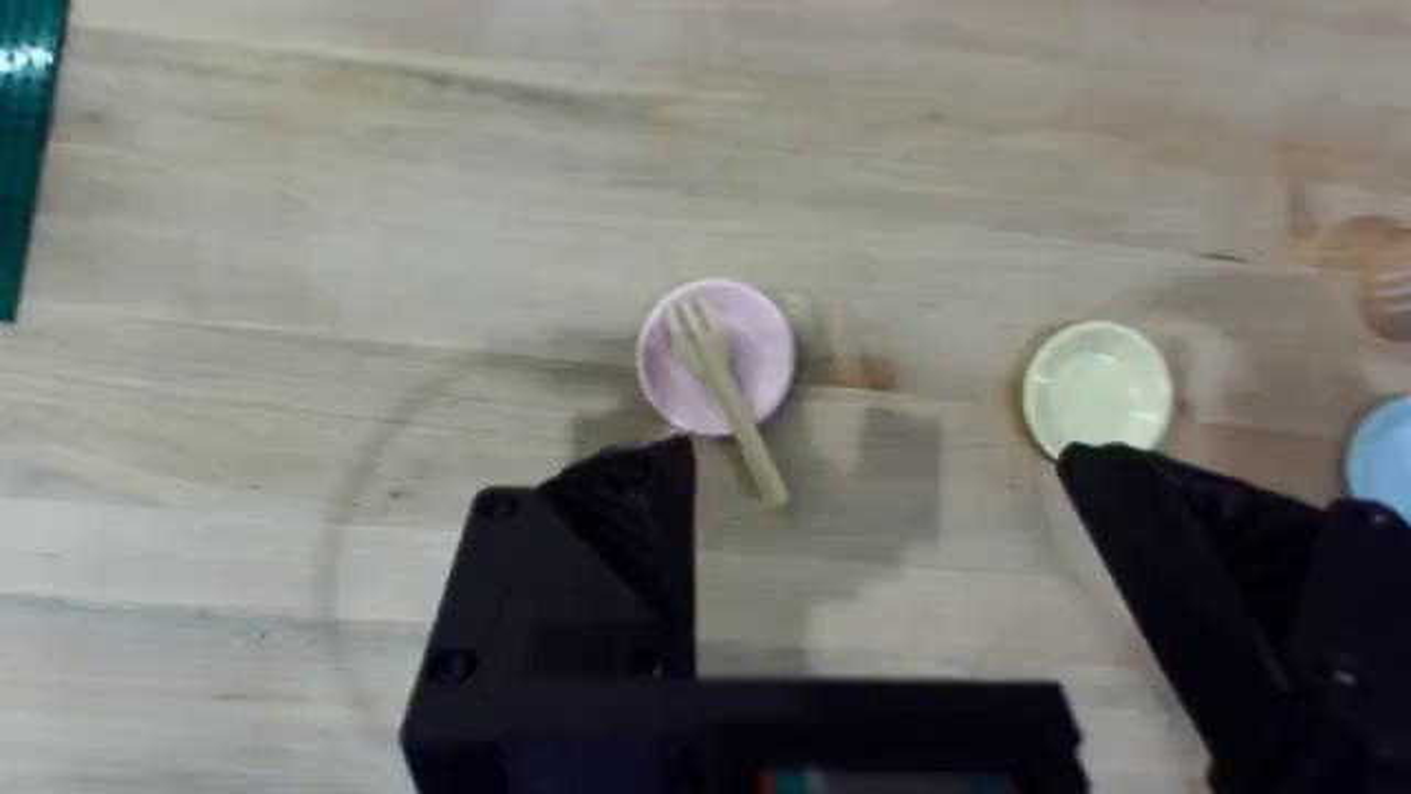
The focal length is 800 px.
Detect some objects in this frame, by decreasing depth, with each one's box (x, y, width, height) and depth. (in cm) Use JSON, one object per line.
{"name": "blue bowl", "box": [1345, 397, 66, 126], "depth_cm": 43.8}
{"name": "pale yellow bowl", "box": [1023, 322, 150, 137], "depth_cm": 42.5}
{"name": "pink bowl", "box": [635, 278, 161, 159], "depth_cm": 40.7}
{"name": "wooden fork", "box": [666, 296, 123, 211], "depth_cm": 39.8}

